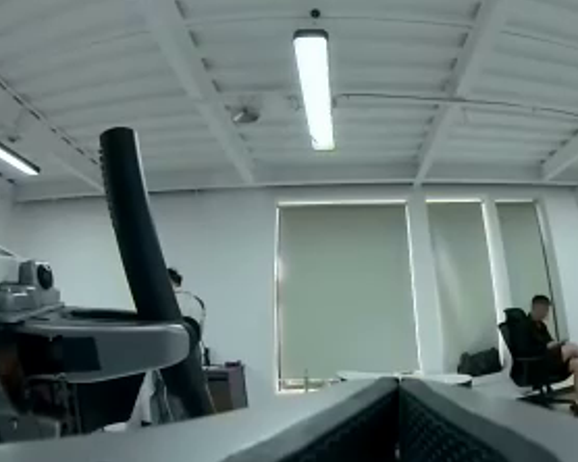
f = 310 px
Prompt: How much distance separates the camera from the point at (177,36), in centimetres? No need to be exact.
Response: Close to 192cm.

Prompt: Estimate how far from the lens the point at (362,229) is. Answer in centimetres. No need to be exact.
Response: The point at (362,229) sits about 379cm away.

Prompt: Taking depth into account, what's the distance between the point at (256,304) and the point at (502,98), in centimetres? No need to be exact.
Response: 338cm or so.

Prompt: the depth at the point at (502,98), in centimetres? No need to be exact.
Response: The camera is 223cm from the point at (502,98).

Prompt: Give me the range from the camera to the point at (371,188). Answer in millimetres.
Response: The depth is 3861mm.

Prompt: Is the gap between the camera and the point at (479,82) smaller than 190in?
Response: yes

